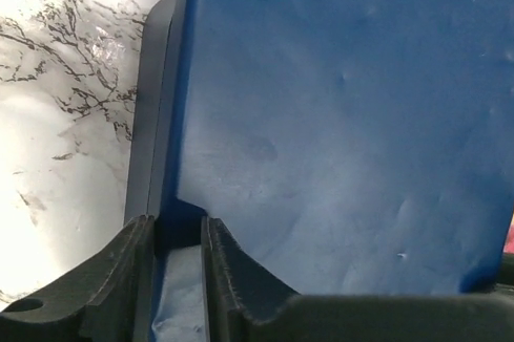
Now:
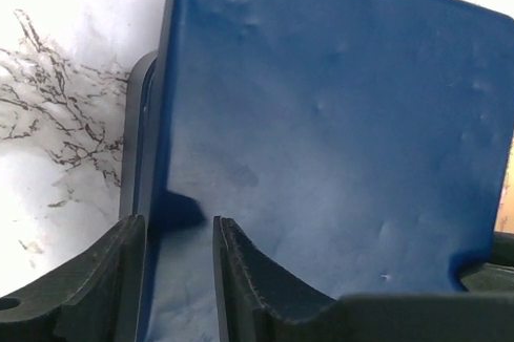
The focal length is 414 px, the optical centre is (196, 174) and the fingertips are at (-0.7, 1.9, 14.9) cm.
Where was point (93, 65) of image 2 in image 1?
[108, 3]
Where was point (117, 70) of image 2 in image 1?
[134, 11]
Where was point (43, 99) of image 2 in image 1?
[52, 38]
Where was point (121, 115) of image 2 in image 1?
[136, 62]
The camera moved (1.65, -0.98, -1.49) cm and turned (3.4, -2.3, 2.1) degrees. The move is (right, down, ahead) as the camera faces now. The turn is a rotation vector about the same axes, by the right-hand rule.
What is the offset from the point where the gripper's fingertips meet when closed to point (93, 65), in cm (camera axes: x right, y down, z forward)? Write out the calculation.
Match in image 1: (108, 3)
Lens distortion: small
Corrected for the turn = (108, 3) rotated by (-3.4, 2.3, -2.1) degrees = (121, 35)
Parallax in y = 35 − 65 = -30 px
Pixels from centre = 35 − 174 = -139 px
Depth = (focal length × move down − pixels from centre × move ahead) / parallax = (414 × (-0.98) − (-139) × (-1.49)) / (-30) = (-405.72 − 207.11) / (-30) = -612.83 / (-30) = 20.4 cm
Right of the camera = (x − centre x) × depth / focal length = (93 − 196) × 20.4 / 414 = -5.1 cm
Down from the camera = (y − centre y) × depth / focal length = (65 − 174) × 20.4 / 414 = -5.4 cm
From the fingertips = (right, down, depth) − fingertips = (-5.1, -5.4, 20.4) − (-0.7, 1.9, 14.9) = (-4.4, -7.3, 5.5) cm
Would the fingertips close on that exact spot? no
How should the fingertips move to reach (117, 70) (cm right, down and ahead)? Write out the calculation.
Match in image 1: (134, 11)
Lens distortion: small
Corrected for the turn = (134, 11) rotated by (-3.4, 2.3, -2.1) degrees = (147, 42)
Parallax in x = 147 − 117 = 30 px
Pixels from centre = 147 − 196 = -49 px
Depth = (focal length × move right − pixels from centre × move ahead) / parallax = (414 × 1.65 − (-49) × (-1.49)) / 30 = (683.1 − 73.01) / 30 = 610.09 / 30 = 20.3 cm
Right of the camera = (x − centre x) × depth / focal length = (117 − 196) × 20.3 / 414 = -3.9 cm
Down from the camera = (y − centre y) × depth / focal length = (70 − 174) × 20.3 / 414 = -5.1 cm
From the fingertips = (right, down, depth) − fingertips = (-3.9, -5.1, 20.3) − (-0.7, 1.9, 14.9) = (-3.2, -7.0, 5.4) cm
Would the fingertips close on that exact spot? no
